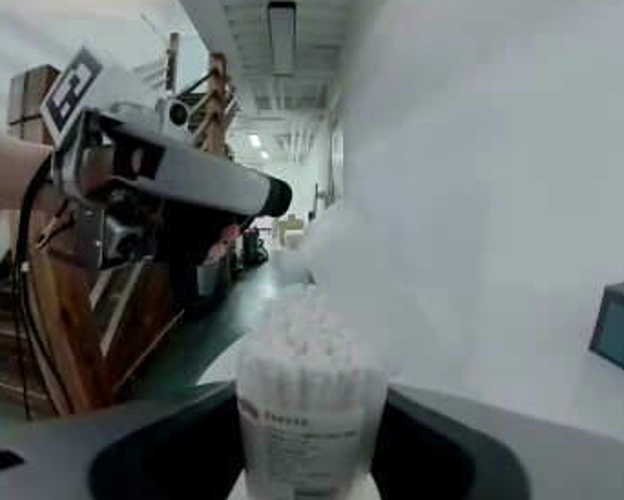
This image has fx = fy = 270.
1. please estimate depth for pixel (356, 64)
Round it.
roughly 2.1 meters
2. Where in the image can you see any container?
(307, 411)
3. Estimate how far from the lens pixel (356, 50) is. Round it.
roughly 2.0 meters
